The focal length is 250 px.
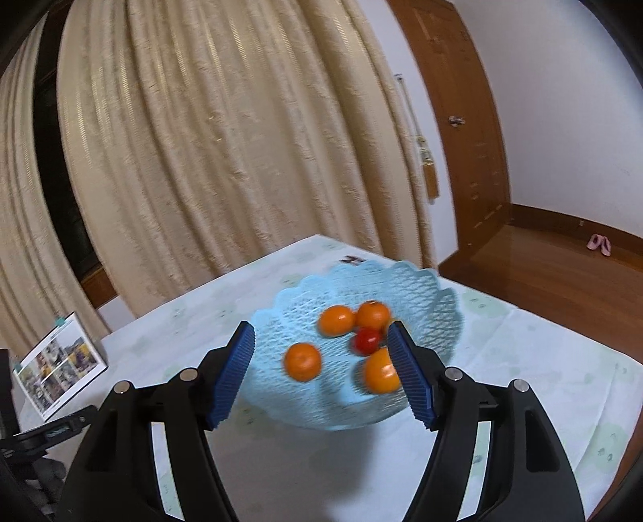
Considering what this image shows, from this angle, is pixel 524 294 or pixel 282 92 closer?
pixel 282 92

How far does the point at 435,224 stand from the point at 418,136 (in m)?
0.482

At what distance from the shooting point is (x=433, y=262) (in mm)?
1015

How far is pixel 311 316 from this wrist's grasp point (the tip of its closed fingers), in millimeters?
168

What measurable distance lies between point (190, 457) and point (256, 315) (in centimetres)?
22.9

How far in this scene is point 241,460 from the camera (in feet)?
0.519

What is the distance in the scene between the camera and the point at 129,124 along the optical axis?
47.8cm

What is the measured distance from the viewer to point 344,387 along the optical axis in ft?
0.674

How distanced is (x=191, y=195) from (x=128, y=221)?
23.4 centimetres

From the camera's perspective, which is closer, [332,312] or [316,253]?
[332,312]

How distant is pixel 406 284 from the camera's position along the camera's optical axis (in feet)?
0.847

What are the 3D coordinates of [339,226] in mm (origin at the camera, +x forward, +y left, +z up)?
(864, -72, 130)

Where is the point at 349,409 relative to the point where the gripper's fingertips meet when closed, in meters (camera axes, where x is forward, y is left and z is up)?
(0.047, -0.024, -0.083)

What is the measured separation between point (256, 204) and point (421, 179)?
24.73 inches

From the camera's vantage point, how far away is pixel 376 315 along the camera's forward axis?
243 millimetres

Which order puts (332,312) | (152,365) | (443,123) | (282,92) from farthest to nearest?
(443,123) > (282,92) > (152,365) > (332,312)

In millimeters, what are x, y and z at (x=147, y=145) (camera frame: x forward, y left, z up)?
(558, 526, 364)

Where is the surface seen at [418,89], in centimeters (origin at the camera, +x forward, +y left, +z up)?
(97.9, -52.4, 91.0)

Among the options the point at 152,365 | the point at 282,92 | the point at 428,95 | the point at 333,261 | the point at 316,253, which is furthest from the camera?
the point at 428,95

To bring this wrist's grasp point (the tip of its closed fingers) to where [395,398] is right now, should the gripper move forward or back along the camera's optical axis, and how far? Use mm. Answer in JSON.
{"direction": "forward", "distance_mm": 35}

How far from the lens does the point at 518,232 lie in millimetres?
1578

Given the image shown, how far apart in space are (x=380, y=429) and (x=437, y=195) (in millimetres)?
1234

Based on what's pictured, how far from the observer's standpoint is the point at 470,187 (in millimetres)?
1336

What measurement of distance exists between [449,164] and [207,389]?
1.502m

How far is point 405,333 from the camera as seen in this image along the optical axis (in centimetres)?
9.8

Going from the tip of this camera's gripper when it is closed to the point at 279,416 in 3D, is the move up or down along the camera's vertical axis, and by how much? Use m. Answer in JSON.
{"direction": "down", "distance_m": 0.074}
